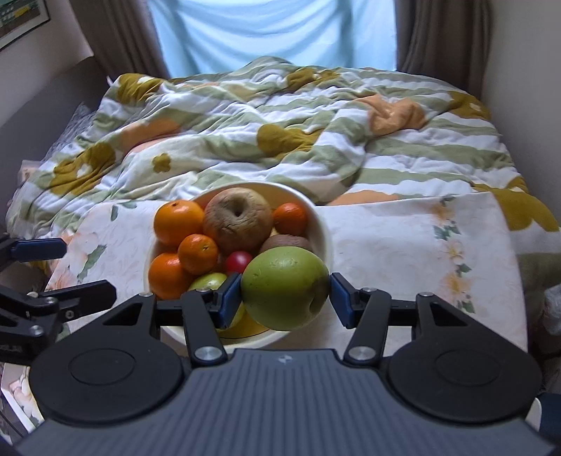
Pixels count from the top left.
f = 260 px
Operator: Which is the more faraway one, the wrinkled brown apple seen at x=238, y=216 or the round cream ceramic bowl? Format: JSON
Robot: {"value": "round cream ceramic bowl"}
Operator: Looking at the picture, what's the actual width of the wrinkled brown apple seen at x=238, y=216? Answer in mm. Format: JSON
Robot: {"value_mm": 62}
Operator: Let me check the distance from the round cream ceramic bowl seen at x=277, y=193 to the striped quilt seen at x=363, y=133. Answer in mm. Format: JSON
Robot: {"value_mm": 446}
